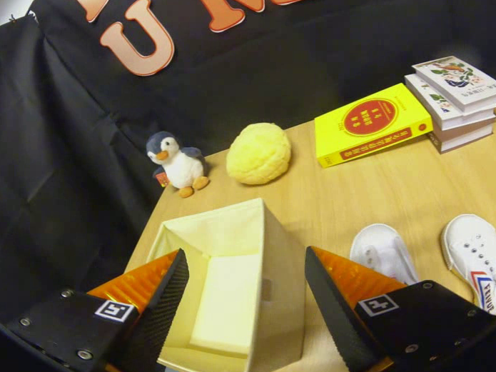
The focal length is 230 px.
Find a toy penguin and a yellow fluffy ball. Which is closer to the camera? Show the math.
Toy penguin: at (180, 159), depth ≈ 62.8 cm
Yellow fluffy ball: at (259, 153), depth ≈ 49.1 cm
Comparison: 49.1 < 62.8
Answer: yellow fluffy ball
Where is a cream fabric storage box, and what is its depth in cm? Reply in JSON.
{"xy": [237, 330], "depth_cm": 26.6}
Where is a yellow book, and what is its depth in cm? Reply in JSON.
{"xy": [386, 118], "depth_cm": 41.8}
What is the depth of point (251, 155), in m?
0.495
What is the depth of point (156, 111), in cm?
87.9
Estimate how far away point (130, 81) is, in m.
0.802
